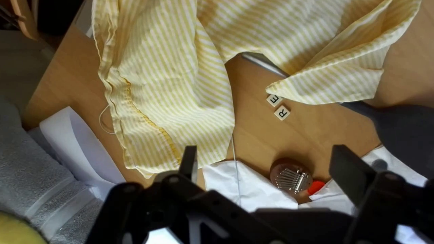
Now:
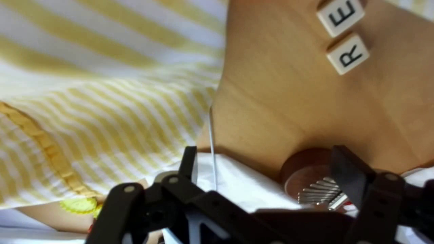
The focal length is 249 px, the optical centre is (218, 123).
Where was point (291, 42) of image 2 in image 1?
[260, 109]
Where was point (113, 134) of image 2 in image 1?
[195, 144]
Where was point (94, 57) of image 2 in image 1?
[204, 106]
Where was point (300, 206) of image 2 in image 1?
[281, 192]
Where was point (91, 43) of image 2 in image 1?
[204, 104]
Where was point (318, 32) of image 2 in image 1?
[269, 105]
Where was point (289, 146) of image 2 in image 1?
[270, 156]
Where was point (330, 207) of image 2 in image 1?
[294, 189]
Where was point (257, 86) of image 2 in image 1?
[250, 127]
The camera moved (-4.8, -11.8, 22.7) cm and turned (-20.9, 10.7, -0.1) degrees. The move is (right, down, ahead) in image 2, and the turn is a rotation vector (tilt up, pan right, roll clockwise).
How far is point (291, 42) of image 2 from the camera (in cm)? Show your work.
In image 1: (260, 109)
Lens distortion: small
Corrected for the turn = (260, 109) rotated by (20.9, -10.7, 0.1) degrees = (214, 12)
Shift in x = 214 - 291 = -77 px
Pixels from centre = 214 - 218 = -4 px
Depth = (focal length · move right - pixels from centre · move ahead) / shift = (249 · (-4.8) - (-4) · 22.7) / (-77) = (-1195.2 - (-90.8)) / (-77) = -1104.4 / (-77) = 14.3 cm
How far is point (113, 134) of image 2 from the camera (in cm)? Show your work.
In image 1: (195, 144)
Lens distortion: small
Corrected for the turn = (195, 144) rotated by (20.9, -10.7, 0.1) degrees = (144, 50)
Shift in y = 50 - 134 = -84 px
Pixels from centre = 50 - 123 = -73 px
Depth = (focal length · move down - pixels from centre · move ahead) / shift = (249 · (-11.8) - (-73) · 22.7) / (-84) = (-2938.2 - (-1657.1)) / (-84) = -1281.1 / (-84) = 15.3 cm
